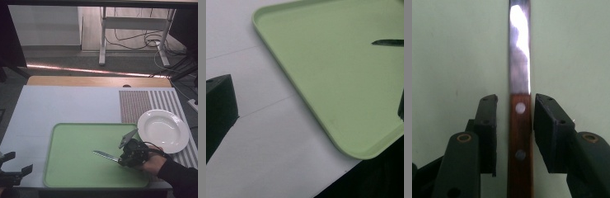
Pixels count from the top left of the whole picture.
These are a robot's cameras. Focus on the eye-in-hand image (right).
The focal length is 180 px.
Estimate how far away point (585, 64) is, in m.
0.12
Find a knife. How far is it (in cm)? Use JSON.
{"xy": [519, 62], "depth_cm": 12.3}
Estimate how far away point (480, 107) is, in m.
0.09
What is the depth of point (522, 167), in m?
0.09
